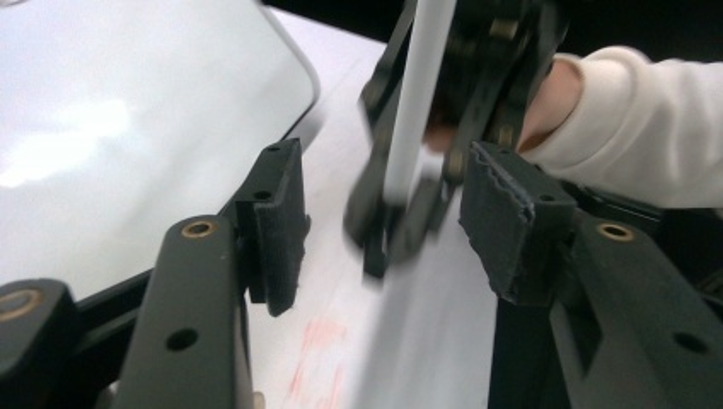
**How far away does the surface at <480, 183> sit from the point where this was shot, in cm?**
Close to 10.3cm.

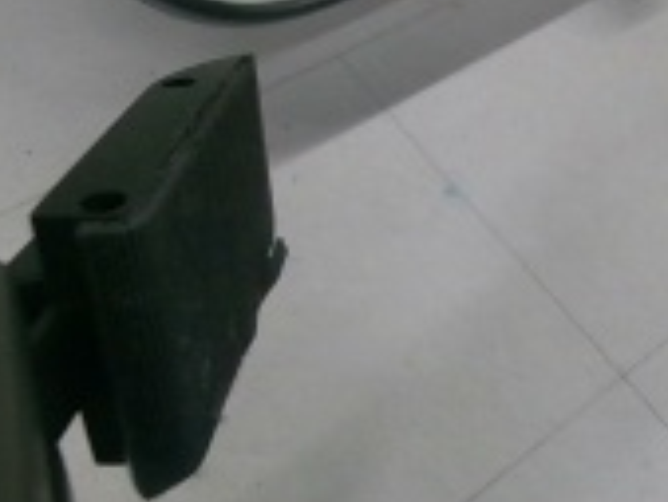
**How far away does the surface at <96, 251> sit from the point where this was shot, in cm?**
Close to 7.7cm.

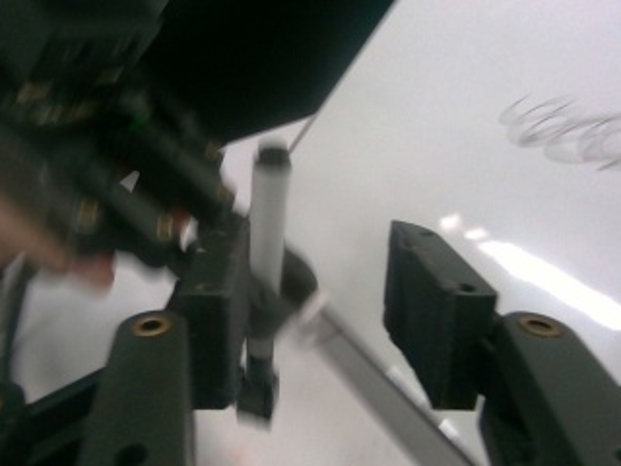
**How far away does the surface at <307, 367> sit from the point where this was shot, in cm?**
Close to 27.0cm.

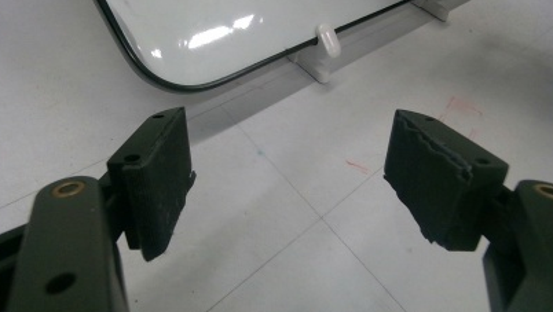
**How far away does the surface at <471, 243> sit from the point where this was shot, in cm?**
Close to 8.4cm.

